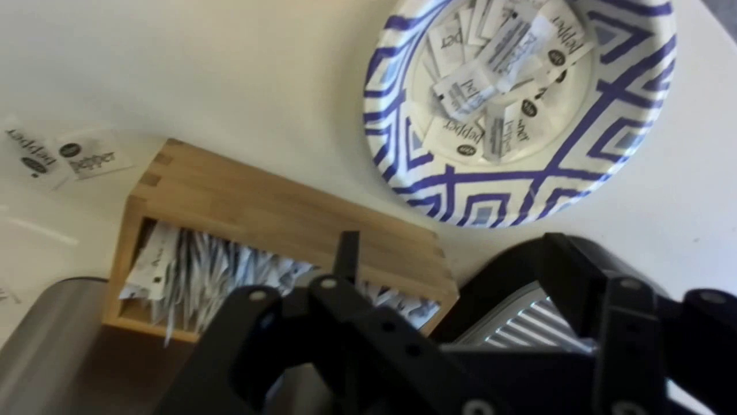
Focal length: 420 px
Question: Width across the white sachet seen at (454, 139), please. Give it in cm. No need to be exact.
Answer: Roughly 2 centimeters.

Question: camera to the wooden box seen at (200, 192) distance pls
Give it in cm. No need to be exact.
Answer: Roughly 21 centimeters.

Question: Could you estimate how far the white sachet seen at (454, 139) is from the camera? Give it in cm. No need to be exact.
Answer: Roughly 25 centimeters.

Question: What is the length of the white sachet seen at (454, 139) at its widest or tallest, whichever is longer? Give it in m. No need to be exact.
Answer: Roughly 0.03 meters.

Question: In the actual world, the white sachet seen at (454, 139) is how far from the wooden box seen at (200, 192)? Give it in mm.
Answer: Roughly 141 millimeters.

